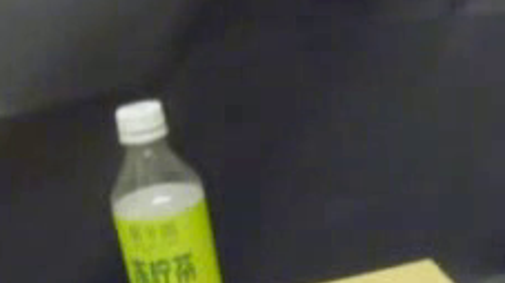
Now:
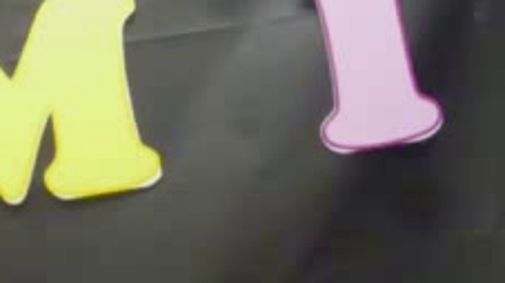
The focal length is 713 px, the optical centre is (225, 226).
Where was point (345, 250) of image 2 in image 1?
[237, 31]
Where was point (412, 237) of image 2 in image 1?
[328, 16]
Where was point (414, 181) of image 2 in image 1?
out of view
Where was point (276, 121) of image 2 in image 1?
out of view
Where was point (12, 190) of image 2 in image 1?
out of view
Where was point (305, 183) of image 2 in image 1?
out of view
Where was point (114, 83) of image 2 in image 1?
out of view
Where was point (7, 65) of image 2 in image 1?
out of view
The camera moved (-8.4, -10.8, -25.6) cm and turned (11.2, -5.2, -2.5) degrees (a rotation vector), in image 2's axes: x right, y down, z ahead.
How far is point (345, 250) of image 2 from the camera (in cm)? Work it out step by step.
Match in image 1: (237, 31)
Lens distortion: too large to triangulate
Depth by eye ~ 92.4 cm
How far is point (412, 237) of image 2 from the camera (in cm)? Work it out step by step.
Match in image 1: (328, 16)
Lens distortion: too large to triangulate
Depth by eye ~ 92.8 cm
